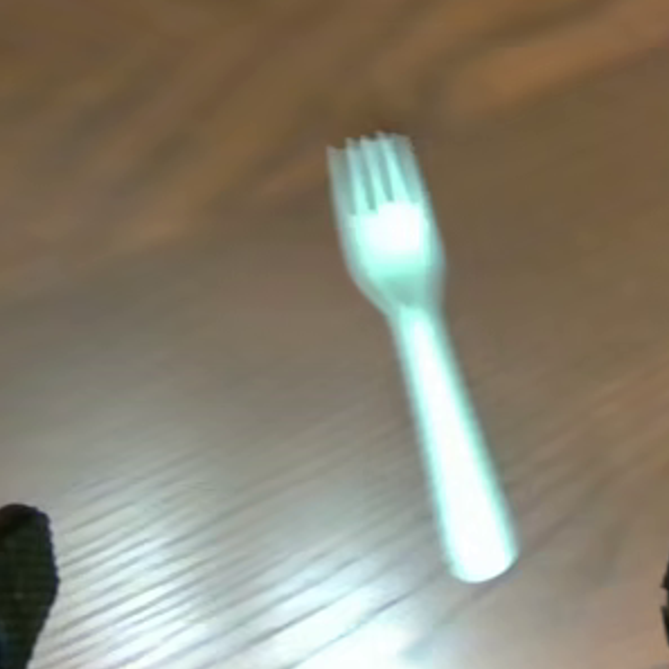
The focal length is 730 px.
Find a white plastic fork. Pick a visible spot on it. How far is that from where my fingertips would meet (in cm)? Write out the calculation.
Where the fingertips would meet: at (352, 573), depth ≈ 9.5 cm
White plastic fork: at (384, 206), depth ≈ 24.0 cm
Ahead = object depth − fingertip depth = 24.0 − 9.5 = 14.5 cm
Right of the fingertips ≈ 1.0 cm
Down from the fingertips ≈ -6.7 cm
Distance = √(ahead² + right² + down²) = √(14.5² + 1.0² + (-6.7)²) = 16.0 cm
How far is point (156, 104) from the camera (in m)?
0.227
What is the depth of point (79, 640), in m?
0.258
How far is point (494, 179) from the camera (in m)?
0.242
